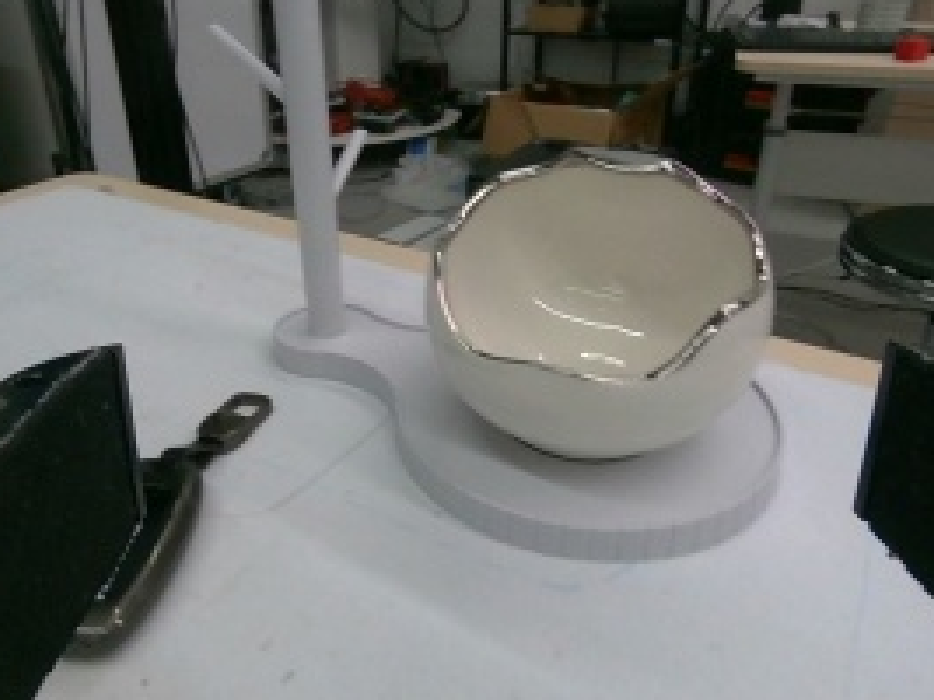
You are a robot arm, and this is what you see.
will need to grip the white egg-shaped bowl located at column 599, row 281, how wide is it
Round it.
12 centimetres
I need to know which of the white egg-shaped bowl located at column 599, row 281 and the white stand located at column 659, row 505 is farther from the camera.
the white egg-shaped bowl
